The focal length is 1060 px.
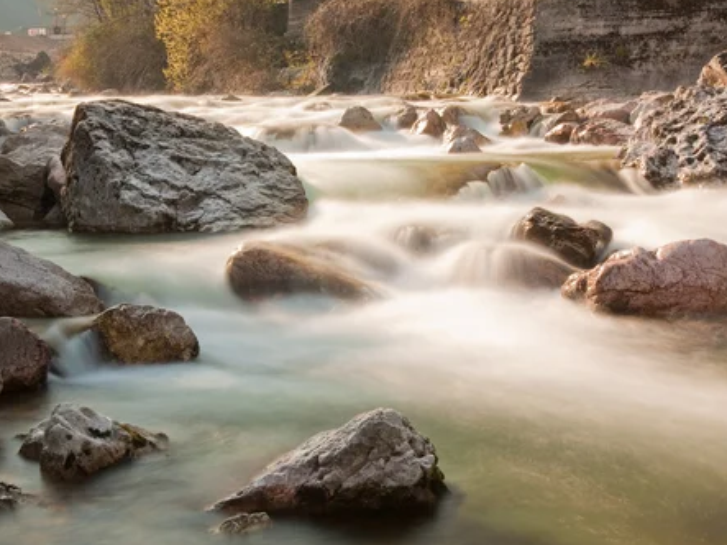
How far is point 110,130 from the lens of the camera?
12763 millimetres

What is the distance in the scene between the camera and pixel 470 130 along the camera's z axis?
716 inches

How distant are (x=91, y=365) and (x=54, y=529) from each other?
265 centimetres

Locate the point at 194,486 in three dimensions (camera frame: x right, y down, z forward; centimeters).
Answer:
(-86, 109, 536)

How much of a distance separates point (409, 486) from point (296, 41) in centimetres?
3430

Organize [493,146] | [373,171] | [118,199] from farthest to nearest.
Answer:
[493,146] → [373,171] → [118,199]

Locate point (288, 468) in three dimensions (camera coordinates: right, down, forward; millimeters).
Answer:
(-362, 939, 5072)

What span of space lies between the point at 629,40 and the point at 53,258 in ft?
54.8

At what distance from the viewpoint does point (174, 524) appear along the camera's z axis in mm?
4915

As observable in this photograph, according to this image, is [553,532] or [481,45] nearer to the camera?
[553,532]

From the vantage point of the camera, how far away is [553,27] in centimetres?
2472

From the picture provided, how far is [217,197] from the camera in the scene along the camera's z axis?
12.7 meters

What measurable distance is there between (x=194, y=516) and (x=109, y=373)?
2504 millimetres

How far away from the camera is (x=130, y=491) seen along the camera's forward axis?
17.3 feet

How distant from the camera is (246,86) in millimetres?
35618

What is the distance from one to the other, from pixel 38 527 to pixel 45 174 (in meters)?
9.90

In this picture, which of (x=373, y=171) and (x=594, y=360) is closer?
(x=594, y=360)

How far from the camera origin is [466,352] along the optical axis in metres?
8.08

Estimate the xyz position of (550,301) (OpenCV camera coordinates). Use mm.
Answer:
(1626, 249, 9268)

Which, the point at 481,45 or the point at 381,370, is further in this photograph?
the point at 481,45

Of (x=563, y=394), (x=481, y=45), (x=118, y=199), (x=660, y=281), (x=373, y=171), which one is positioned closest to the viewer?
(x=563, y=394)

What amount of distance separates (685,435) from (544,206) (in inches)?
263

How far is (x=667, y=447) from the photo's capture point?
5.94 m
